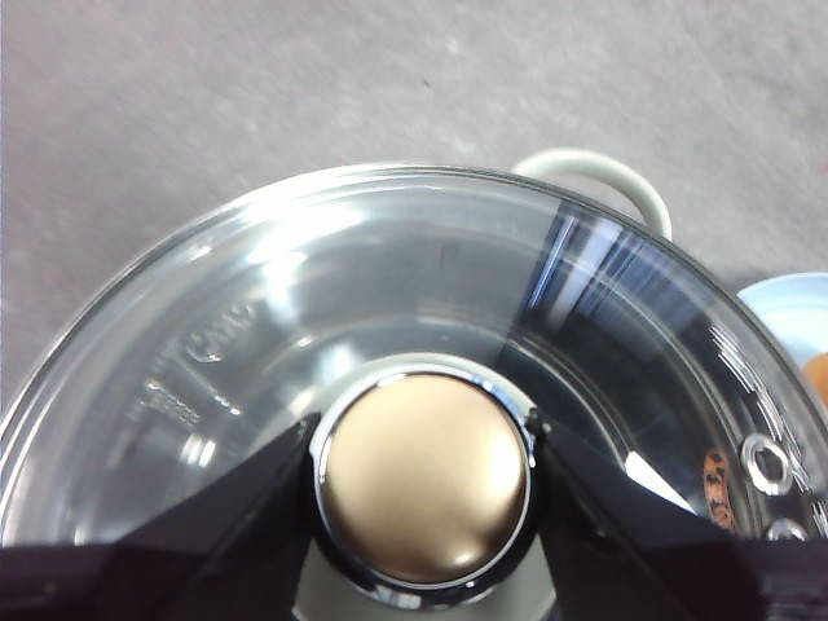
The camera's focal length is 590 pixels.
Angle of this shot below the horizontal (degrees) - 66 degrees
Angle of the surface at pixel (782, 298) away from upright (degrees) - 51 degrees
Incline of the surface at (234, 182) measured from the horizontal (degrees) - 0 degrees
